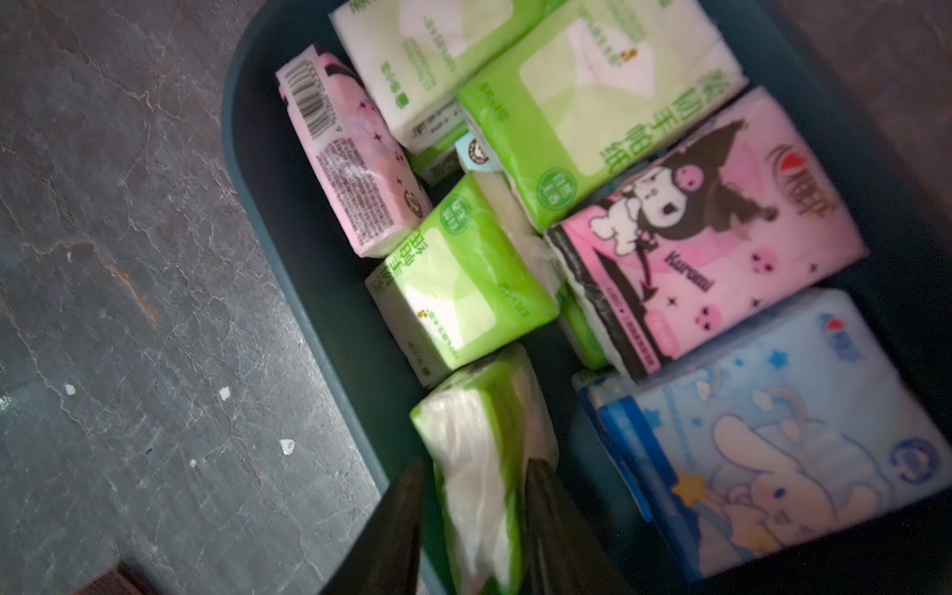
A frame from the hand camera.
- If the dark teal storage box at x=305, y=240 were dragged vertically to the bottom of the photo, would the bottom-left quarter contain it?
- yes
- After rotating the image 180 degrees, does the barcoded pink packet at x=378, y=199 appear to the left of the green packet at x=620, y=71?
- no
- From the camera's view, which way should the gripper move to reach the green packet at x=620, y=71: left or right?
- right
